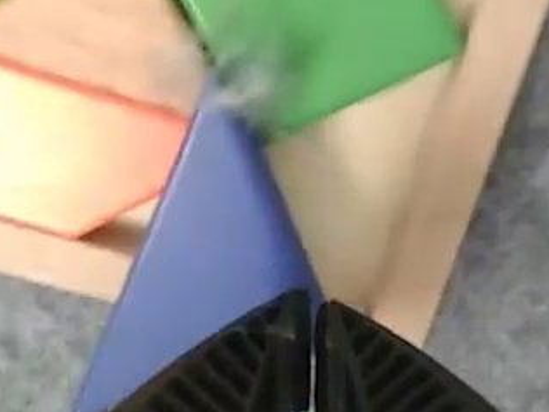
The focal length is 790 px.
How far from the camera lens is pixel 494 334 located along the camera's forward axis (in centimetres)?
14.3

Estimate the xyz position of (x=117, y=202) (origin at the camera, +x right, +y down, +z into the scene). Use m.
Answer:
(-0.026, -0.001, 0.134)

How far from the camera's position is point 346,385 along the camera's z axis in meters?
0.11

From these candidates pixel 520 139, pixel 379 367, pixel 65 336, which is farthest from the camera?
pixel 65 336

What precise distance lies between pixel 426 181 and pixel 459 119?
1.2cm

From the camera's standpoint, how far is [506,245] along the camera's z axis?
0.14 m

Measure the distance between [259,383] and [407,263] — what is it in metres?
0.04

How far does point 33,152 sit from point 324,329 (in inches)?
2.21

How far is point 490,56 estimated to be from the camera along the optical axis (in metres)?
0.12

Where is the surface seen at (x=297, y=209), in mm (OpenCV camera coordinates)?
(4, 1, 136)

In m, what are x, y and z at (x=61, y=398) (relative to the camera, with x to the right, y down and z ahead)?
(-0.040, 0.037, 0.156)

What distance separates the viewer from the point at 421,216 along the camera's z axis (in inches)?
5.11

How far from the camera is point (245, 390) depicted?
10.7cm

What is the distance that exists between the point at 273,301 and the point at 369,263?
2.4 cm

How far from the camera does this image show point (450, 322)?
14.3cm

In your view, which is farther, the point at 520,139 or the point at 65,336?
the point at 65,336

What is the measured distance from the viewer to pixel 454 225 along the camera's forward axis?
12.9 centimetres

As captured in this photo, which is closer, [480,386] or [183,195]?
[183,195]

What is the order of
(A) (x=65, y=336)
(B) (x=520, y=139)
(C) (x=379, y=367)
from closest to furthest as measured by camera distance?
(C) (x=379, y=367) < (B) (x=520, y=139) < (A) (x=65, y=336)

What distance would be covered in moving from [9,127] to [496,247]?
85 mm

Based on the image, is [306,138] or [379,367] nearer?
[379,367]

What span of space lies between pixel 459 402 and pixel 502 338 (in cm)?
4.7

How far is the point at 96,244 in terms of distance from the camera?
0.451 ft
